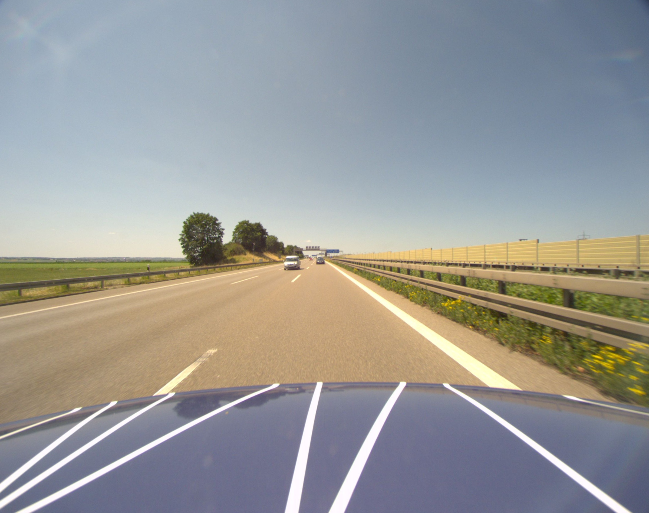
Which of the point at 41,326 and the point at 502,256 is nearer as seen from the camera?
the point at 41,326

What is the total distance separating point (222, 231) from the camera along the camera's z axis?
60.0 m

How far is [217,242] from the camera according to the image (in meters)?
57.5

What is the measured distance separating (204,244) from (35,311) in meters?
50.5

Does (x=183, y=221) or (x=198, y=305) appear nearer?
(x=198, y=305)

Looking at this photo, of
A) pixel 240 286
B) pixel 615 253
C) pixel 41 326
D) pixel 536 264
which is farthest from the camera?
pixel 536 264

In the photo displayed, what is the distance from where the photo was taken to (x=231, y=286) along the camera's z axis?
49.1ft

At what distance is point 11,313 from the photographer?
8410 millimetres

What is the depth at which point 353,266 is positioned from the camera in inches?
970

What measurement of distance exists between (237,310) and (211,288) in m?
7.28

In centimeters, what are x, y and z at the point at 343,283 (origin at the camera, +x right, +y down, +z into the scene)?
(107, 162, 1477)

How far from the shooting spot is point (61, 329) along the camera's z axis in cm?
620

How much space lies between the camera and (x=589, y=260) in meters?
26.1

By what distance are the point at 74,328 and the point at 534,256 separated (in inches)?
1700

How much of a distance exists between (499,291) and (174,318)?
9067mm

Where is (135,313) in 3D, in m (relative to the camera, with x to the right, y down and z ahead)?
(-6.30, 1.87, 7.99)

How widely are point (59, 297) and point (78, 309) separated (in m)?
4.27

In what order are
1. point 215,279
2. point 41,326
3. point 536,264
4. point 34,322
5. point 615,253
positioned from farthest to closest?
1. point 536,264
2. point 615,253
3. point 215,279
4. point 34,322
5. point 41,326

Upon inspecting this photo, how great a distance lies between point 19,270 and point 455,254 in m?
90.7

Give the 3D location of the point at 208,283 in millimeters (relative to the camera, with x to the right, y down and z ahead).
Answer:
(-8290, 1914, 17317)

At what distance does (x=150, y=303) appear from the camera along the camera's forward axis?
9883 mm

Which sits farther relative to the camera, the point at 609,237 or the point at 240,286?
the point at 609,237

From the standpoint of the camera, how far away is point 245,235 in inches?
2902
